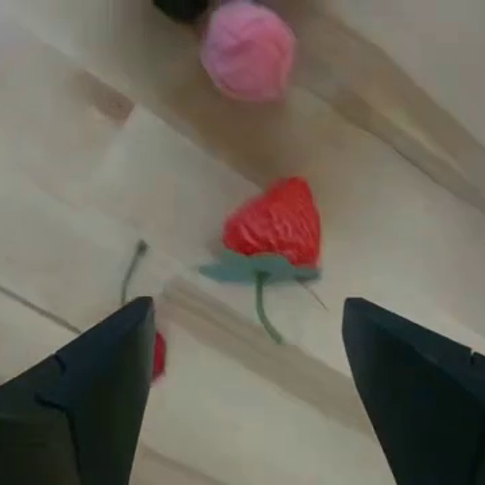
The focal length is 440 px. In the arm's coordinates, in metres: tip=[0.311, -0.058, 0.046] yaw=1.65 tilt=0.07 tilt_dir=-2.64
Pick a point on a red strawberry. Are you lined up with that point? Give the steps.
Red strawberry: pixel (271, 236)
Spot straight below the gripper: (257, 269)
Error right in the picture: about 0.004 m
Error up in the picture: about 0.013 m
Picture right, in the arm's axes = (cos(yaw), sin(yaw)) = (cos(1.65), sin(1.65)) = (-0.079, 0.997)
Picture up, in the arm's axes = (-sin(yaw), cos(yaw)) = (-0.997, -0.079)
Move = error right * picture right + error up * picture up = 0.004 * (-0.079, 0.997) + 0.013 * (-0.997, -0.079) = (-0.013, 0.003) m
New position = tip + move = (0.311, -0.058) + (-0.013, 0.003) = (0.298, -0.055) m
Length of the move = sqrt((-0.013)^2 + 0.003^2) = 0.013 m
Lined up (within 0.02 m)? 0.013 < 0.02, so yes
